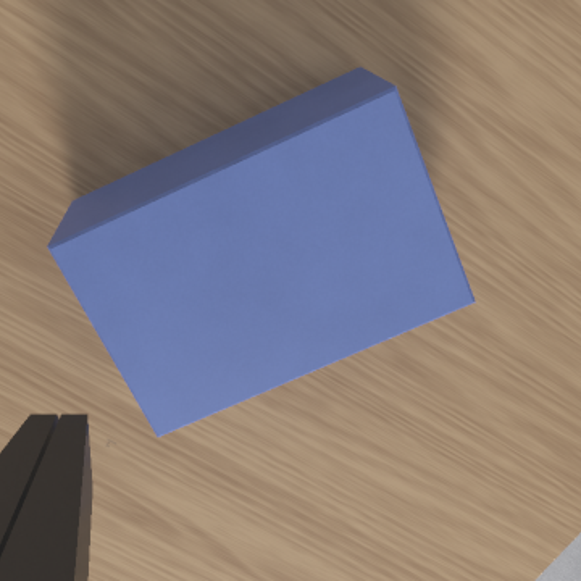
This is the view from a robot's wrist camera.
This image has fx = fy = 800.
end effector to the box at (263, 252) axial:
62 mm
the box in-plane end effector correction:
right 38 mm and up 17 mm
the surface at (544, 407) approach depth from the jaw tips:
113 mm
TCP lateral offset to the surface at (544, 407):
right 136 mm
sideways offset of the surface at (339, 509) from fingertips:
right 68 mm
gripper advance to level with the surface at (339, 509):
110 mm
